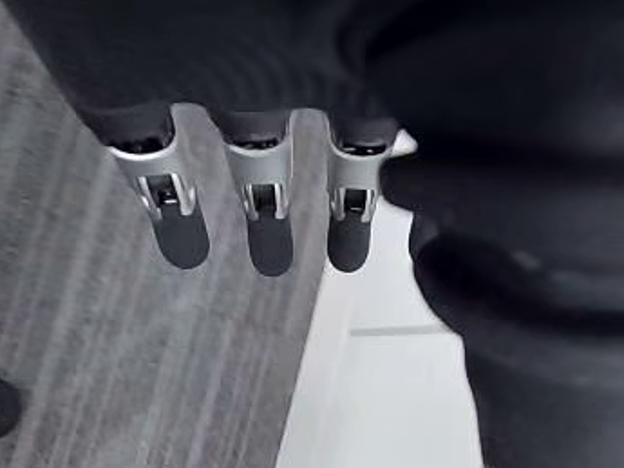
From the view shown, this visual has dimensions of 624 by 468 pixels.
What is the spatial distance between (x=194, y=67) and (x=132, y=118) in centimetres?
5.2

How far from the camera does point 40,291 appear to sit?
544 millimetres

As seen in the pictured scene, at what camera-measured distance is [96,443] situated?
54.8cm

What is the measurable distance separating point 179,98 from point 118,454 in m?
0.546

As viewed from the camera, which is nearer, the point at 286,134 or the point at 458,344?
the point at 286,134

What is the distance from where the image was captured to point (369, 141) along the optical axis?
0.143 m

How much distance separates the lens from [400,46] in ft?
0.194

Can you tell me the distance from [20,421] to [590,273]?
58.4 centimetres

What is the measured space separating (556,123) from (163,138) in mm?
113

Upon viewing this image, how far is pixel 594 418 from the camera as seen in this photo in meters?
0.051

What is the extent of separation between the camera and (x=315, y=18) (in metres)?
0.067

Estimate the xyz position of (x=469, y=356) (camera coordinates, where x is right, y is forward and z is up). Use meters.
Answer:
(0.020, 0.066, -0.015)

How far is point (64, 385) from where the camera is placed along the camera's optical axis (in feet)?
1.780

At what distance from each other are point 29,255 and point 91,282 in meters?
0.055

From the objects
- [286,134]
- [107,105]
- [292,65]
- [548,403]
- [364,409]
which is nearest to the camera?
[548,403]

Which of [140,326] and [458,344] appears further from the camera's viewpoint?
[140,326]

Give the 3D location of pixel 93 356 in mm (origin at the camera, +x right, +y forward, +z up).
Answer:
(-211, 556, -122)

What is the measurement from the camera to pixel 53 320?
545mm

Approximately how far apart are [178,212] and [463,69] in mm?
133

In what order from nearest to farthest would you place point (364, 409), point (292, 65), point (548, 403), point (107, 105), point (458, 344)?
point (548, 403)
point (292, 65)
point (107, 105)
point (458, 344)
point (364, 409)

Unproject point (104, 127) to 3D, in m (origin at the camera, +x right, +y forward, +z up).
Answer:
(-0.046, 0.134, 0.023)

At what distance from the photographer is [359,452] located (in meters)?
0.550

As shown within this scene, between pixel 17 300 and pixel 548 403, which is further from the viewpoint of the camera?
pixel 17 300
